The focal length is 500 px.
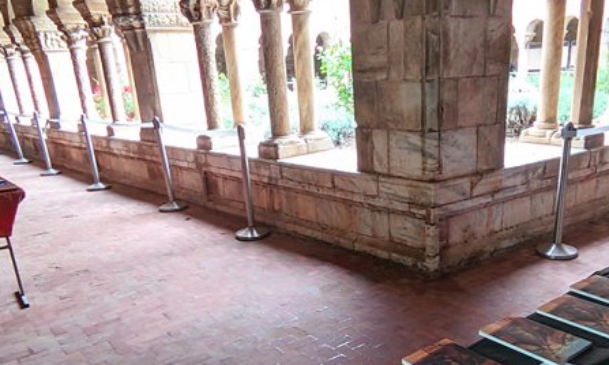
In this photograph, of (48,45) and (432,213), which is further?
(48,45)

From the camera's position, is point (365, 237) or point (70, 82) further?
point (70, 82)

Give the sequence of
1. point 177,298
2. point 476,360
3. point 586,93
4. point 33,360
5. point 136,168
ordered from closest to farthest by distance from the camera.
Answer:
1. point 476,360
2. point 33,360
3. point 177,298
4. point 586,93
5. point 136,168

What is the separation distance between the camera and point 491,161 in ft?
14.2

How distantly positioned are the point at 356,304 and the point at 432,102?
1.71m

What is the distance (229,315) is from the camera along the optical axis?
152 inches

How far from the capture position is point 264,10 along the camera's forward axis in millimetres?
5659

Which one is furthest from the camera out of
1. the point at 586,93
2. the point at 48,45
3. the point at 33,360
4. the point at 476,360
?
the point at 48,45

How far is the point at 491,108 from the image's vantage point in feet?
14.0

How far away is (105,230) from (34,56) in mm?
7218

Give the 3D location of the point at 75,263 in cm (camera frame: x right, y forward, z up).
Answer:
(-227, 541, -84)

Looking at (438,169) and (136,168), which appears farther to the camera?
(136,168)

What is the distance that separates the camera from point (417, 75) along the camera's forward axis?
402 centimetres

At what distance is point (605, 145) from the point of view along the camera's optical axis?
207 inches

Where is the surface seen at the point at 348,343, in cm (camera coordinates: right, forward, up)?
(30, 328, -108)

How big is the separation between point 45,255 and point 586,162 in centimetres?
582

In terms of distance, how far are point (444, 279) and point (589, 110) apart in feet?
9.31

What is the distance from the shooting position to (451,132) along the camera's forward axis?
407cm

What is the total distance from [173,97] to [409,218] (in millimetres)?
4953

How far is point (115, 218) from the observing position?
6.99 metres

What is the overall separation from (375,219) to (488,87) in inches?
60.4

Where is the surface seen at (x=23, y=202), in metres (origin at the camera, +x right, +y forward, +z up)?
(-4.18, 8.29, -0.34)

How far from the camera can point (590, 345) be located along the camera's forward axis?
137 cm
